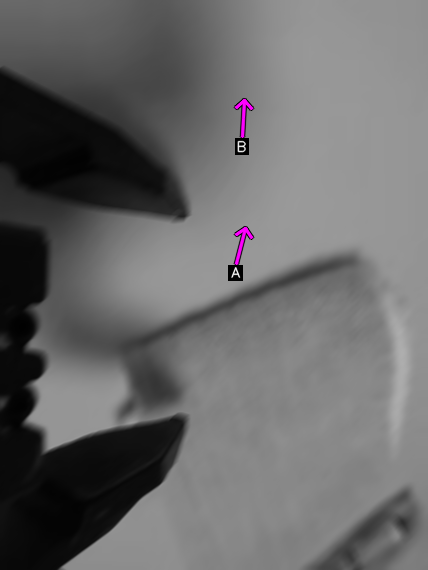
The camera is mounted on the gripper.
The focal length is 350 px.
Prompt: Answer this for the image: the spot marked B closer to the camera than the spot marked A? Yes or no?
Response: yes

